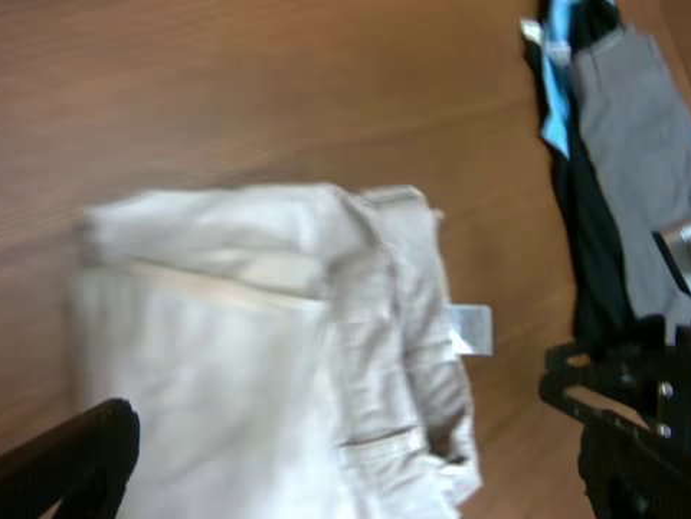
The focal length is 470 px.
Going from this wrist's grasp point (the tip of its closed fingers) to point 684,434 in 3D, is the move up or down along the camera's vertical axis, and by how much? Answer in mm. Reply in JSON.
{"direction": "down", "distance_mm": 50}

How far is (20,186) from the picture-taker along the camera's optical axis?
11.66 inches

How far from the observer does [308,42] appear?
1.321 feet

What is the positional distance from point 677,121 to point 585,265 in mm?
235

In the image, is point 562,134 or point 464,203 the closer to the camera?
point 464,203

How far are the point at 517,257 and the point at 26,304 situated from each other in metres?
0.41

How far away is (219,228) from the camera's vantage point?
32.4cm

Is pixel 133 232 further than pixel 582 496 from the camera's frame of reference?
No

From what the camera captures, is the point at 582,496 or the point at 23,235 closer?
the point at 23,235

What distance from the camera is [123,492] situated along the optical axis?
9.3cm

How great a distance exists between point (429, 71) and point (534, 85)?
0.15 m

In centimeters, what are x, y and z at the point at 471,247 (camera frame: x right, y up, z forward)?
(12.2, 1.2, 44.6)

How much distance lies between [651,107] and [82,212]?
59.0cm

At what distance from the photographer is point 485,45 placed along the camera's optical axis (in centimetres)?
49.8

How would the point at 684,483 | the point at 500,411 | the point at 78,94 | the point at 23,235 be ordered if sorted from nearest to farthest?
the point at 684,483 → the point at 23,235 → the point at 78,94 → the point at 500,411

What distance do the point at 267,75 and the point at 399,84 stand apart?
0.13 m

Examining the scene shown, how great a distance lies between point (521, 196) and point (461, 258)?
112 mm

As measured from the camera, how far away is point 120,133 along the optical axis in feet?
1.07

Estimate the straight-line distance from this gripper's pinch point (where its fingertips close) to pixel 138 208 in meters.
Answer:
0.28

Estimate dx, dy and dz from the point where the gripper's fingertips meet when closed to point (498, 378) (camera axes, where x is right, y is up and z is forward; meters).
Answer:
(0.143, -0.078, 0.342)

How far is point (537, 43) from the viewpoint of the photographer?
0.52 m

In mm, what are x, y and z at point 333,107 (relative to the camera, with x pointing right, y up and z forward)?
(-10, 131, 403)

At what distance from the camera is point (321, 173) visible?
0.39 m

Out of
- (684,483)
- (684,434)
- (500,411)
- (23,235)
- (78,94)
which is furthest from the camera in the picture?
(500,411)

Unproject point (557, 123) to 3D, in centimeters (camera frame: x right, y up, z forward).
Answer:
(23.5, 15.1, 50.8)

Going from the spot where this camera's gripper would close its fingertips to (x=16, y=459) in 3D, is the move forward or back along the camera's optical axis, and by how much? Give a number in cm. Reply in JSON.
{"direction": "back", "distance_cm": 2.6}

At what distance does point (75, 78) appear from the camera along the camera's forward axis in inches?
12.56
